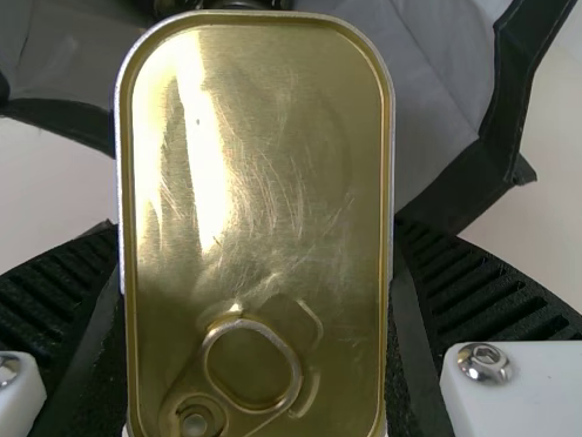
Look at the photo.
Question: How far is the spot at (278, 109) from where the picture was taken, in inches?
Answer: 3.4 in

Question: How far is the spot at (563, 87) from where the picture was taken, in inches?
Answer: 14.4 in

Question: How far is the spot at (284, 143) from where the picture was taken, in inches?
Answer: 3.5 in

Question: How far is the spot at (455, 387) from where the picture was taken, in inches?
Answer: 2.4 in

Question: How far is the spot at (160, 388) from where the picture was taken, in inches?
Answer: 3.6 in

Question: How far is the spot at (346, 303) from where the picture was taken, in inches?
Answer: 3.6 in

